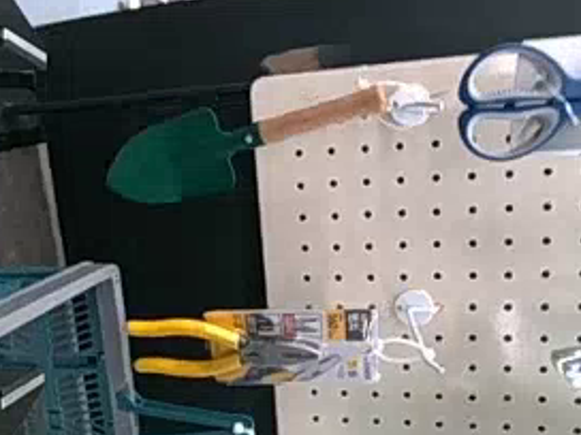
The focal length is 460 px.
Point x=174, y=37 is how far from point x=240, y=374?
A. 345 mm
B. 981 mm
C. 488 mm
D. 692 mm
A.
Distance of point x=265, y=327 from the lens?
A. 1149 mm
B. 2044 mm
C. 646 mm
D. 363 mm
D.
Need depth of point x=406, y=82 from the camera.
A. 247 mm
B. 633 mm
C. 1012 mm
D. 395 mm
D.
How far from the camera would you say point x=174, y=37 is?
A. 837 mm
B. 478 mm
B.
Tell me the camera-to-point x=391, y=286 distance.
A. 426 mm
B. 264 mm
A.
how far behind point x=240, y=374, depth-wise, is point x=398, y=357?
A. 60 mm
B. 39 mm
A.
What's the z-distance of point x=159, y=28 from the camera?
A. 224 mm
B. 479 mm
B.
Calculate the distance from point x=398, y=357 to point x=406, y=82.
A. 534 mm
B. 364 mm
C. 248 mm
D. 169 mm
C.
